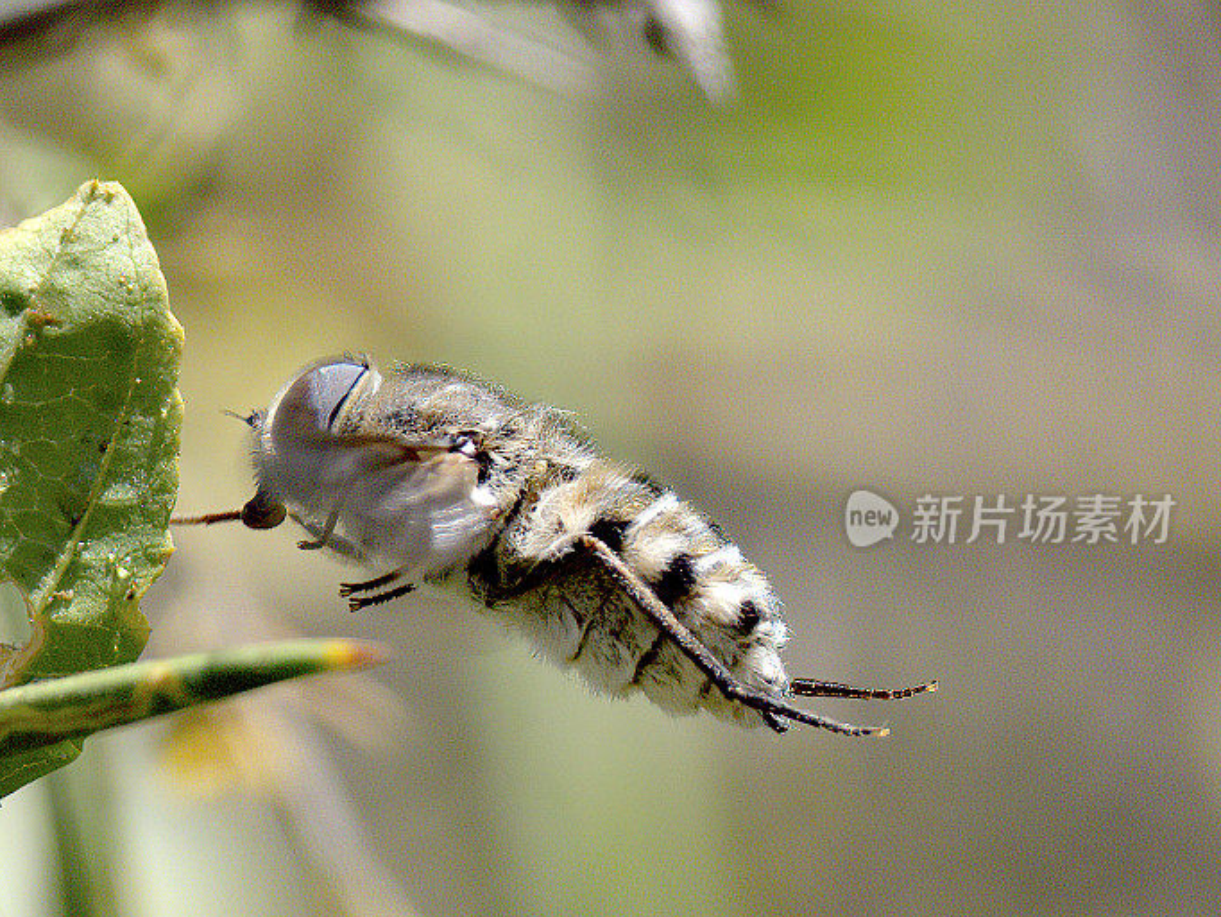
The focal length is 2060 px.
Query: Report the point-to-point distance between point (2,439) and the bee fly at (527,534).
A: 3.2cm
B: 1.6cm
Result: B
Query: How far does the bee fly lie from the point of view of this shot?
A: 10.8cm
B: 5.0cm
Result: B
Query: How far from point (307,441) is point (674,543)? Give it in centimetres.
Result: 0.9cm.
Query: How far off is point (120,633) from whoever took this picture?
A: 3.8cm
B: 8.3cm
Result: A
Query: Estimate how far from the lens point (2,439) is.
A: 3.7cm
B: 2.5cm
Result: A
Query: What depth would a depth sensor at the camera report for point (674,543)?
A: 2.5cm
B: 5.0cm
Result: B
